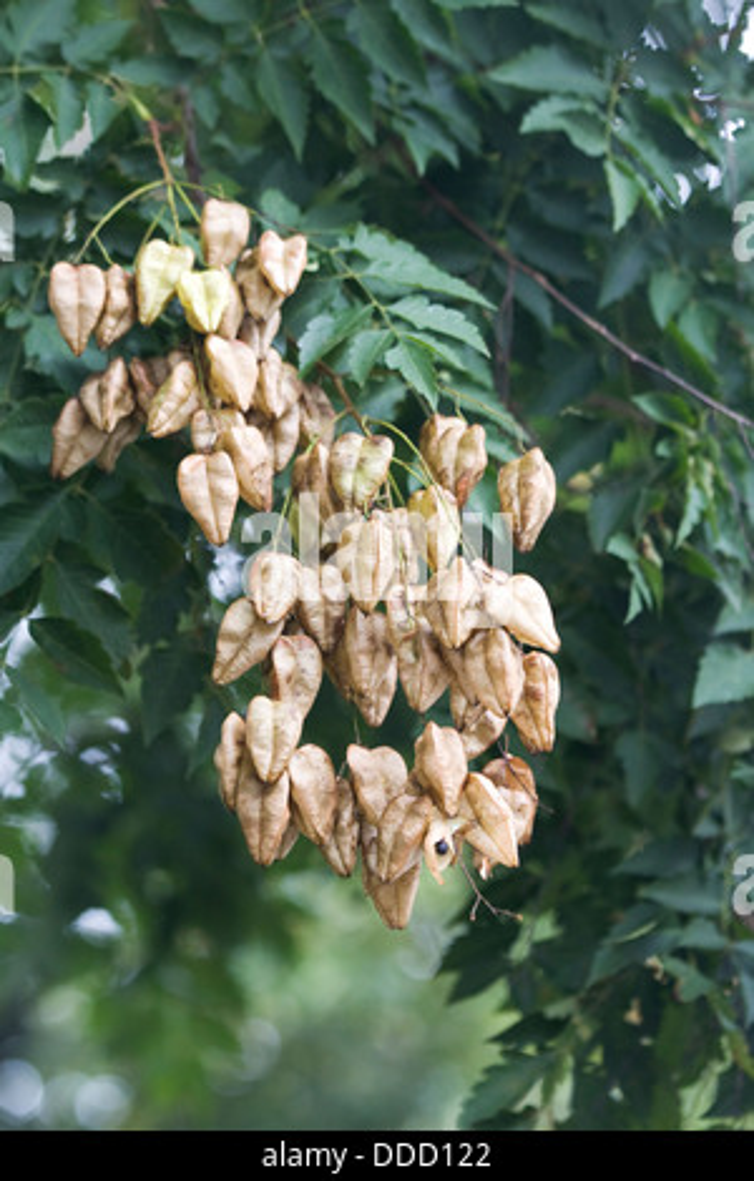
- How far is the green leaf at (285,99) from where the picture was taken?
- ~1190 mm
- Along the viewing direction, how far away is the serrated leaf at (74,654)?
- ~1079 mm
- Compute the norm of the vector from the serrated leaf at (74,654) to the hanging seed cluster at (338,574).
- ~214 mm
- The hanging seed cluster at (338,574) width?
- ~139 mm
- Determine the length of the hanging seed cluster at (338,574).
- ~266 mm
